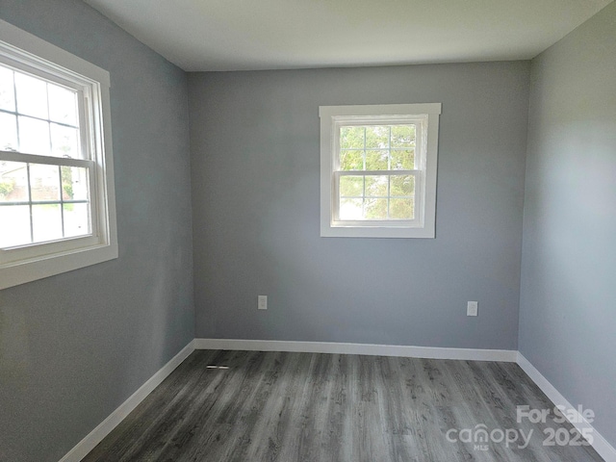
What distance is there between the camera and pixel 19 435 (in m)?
1.70

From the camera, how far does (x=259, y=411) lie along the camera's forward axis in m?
2.56

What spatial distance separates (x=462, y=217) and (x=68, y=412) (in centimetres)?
303

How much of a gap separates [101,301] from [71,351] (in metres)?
0.32

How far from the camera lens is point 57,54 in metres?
1.87

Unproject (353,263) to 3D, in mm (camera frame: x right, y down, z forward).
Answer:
(405, 286, 3389)

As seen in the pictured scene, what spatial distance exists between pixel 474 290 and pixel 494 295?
17 cm

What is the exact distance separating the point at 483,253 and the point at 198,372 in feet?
8.43

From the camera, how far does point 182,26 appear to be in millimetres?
2379

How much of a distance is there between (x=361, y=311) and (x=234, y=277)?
1.19 meters

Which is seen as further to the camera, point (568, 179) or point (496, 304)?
point (496, 304)

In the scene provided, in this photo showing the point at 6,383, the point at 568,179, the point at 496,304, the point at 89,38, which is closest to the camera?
the point at 6,383

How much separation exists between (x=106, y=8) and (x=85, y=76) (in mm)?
420

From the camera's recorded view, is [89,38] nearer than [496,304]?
Yes

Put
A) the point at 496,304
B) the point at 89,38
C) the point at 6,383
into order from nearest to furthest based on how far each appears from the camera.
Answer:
the point at 6,383 → the point at 89,38 → the point at 496,304

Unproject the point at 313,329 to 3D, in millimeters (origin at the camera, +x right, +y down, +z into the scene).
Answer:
(48, 900, 3488)

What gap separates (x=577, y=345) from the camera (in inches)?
94.5

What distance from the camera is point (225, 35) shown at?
8.25ft

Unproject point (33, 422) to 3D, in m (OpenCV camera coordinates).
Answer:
(-1.27, 0.88, 1.77)

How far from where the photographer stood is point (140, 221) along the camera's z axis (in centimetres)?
265

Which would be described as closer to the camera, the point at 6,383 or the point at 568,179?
the point at 6,383

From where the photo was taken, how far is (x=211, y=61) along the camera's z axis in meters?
3.05

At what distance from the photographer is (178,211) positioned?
3.23 metres
